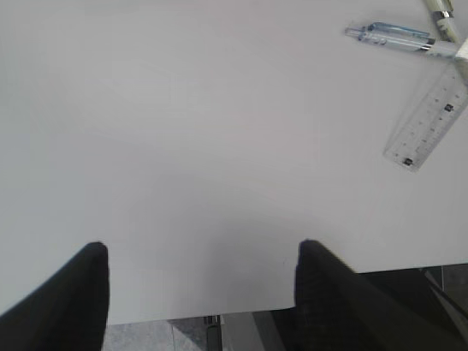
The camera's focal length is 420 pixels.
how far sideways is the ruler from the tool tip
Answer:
right 19 centimetres
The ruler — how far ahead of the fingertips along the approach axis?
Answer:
22 centimetres
